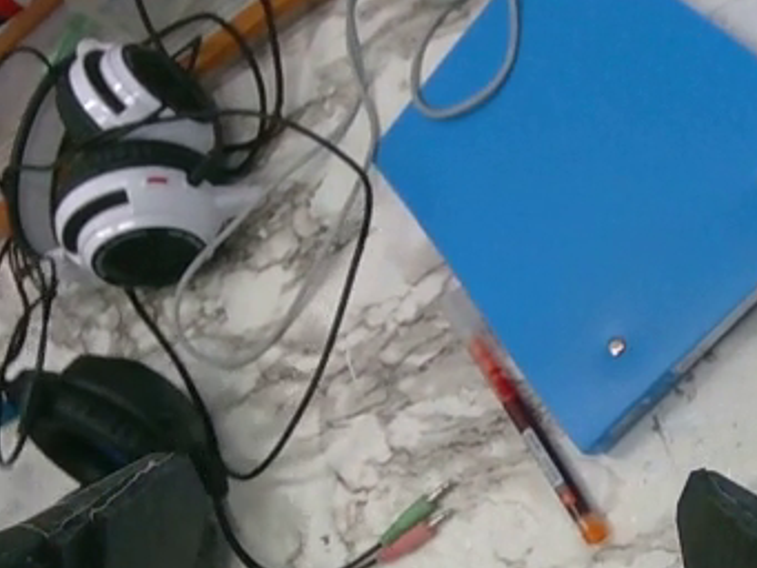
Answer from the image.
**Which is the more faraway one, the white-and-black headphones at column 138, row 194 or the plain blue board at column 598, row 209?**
white-and-black headphones

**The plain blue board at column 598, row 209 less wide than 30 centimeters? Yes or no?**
Yes.

